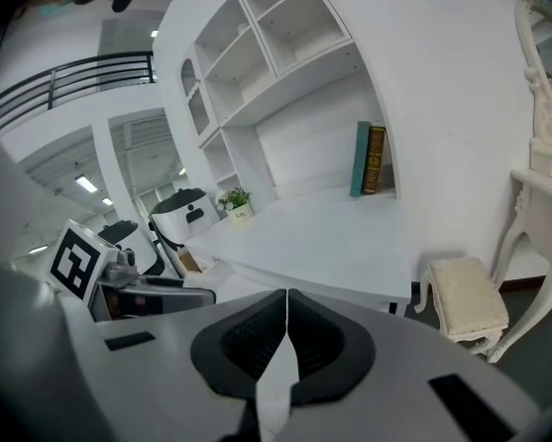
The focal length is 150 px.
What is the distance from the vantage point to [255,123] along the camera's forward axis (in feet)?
2.689

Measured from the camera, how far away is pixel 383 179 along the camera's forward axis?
540 millimetres

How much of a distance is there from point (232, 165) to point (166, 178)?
17.190 feet

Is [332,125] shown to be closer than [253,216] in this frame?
Yes

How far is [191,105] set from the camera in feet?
2.450

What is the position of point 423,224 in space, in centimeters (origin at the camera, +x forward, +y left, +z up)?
(52.9, -70.2, -1.9)

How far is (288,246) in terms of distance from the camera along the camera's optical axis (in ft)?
1.268

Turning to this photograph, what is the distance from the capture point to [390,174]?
523 millimetres

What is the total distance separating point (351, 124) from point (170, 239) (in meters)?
1.465

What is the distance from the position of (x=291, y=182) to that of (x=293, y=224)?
0.453 meters

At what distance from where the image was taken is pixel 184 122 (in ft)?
4.267

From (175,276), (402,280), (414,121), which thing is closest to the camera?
(402,280)

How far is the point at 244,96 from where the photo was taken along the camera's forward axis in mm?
780

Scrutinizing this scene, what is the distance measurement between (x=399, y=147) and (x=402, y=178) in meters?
0.140

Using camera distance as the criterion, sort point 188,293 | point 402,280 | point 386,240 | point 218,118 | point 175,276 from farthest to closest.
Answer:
point 175,276 > point 218,118 > point 386,240 > point 402,280 > point 188,293

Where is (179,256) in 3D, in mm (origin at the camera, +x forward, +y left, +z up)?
(906, 636, -230)

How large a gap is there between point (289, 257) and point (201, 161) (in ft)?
4.895

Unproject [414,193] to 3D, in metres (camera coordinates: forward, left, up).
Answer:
(0.506, -0.614, 0.122)

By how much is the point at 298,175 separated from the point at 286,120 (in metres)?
0.315

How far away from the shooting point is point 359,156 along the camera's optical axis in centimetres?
41.1

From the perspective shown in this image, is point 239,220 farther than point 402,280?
Yes

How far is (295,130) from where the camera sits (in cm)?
71.9

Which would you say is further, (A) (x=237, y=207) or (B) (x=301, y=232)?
(A) (x=237, y=207)
